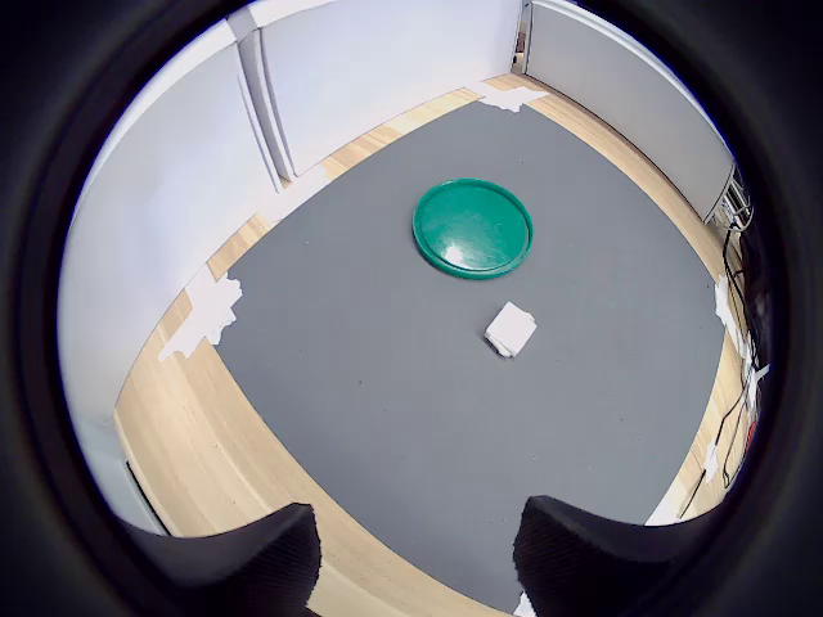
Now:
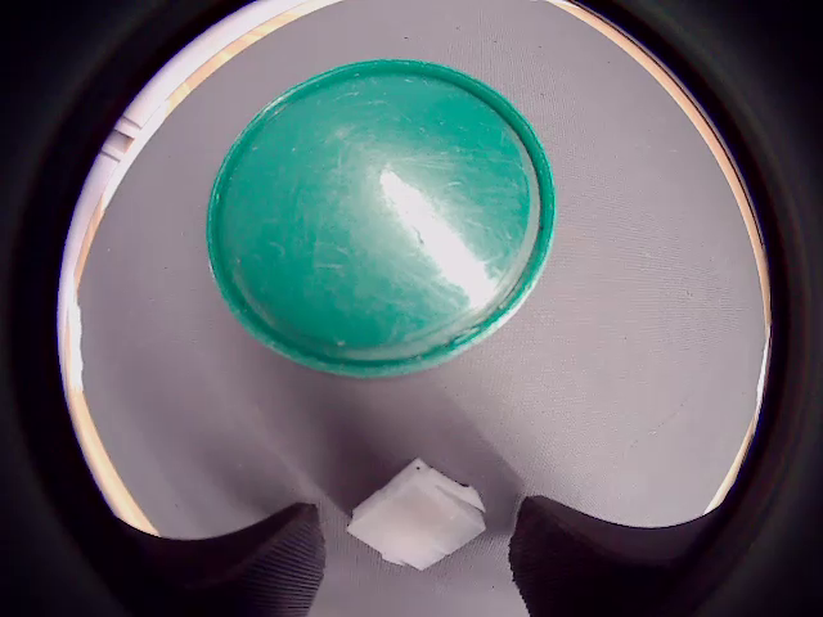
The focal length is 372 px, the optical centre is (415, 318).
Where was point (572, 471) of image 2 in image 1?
[563, 316]
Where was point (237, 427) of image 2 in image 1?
[430, 308]
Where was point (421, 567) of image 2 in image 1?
[517, 351]
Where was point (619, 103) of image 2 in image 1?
[559, 183]
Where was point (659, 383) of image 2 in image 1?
[591, 286]
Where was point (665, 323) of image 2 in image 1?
[587, 264]
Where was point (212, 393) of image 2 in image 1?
[417, 296]
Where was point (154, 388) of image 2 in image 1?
[371, 303]
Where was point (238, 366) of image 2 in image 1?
[432, 284]
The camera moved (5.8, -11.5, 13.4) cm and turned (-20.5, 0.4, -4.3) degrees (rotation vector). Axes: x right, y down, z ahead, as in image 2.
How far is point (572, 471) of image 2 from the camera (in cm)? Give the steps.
Match in image 1: (563, 316)
Lens distortion: too large to triangulate
Depth ~ 8.0 cm
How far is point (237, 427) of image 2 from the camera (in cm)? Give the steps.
Match in image 1: (430, 308)
Lens distortion: too large to triangulate
Depth ~ 8.0 cm
